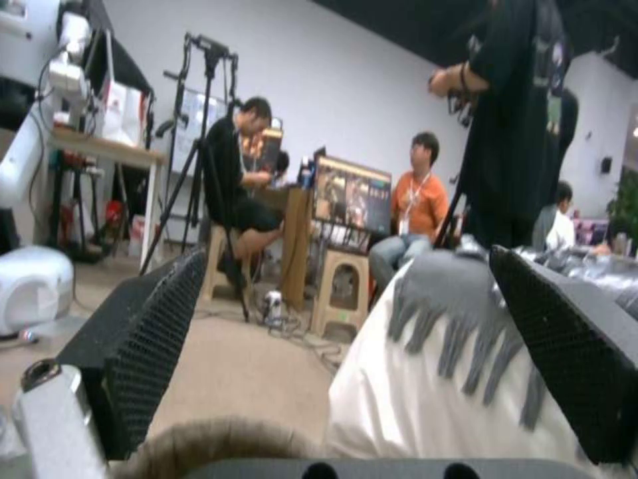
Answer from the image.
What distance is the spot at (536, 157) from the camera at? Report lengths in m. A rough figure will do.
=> 1.1 m
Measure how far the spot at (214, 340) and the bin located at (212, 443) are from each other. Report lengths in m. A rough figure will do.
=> 1.5 m
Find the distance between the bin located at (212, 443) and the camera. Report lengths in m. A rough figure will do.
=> 0.2 m
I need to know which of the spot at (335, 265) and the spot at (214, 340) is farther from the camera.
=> The spot at (335, 265)
